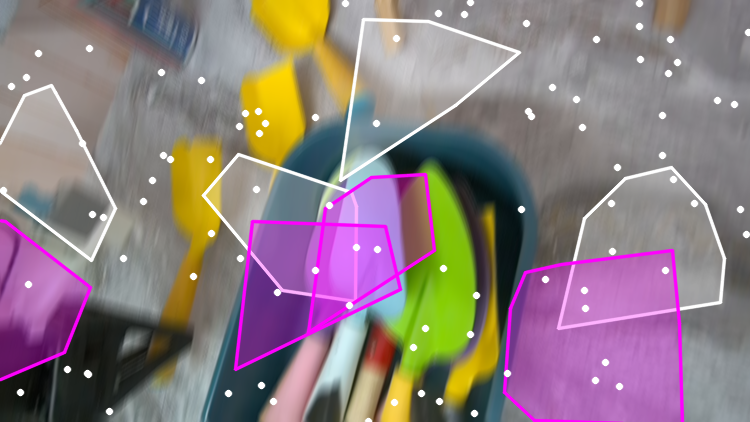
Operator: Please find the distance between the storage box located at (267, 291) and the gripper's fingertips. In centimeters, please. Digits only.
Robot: 16.1
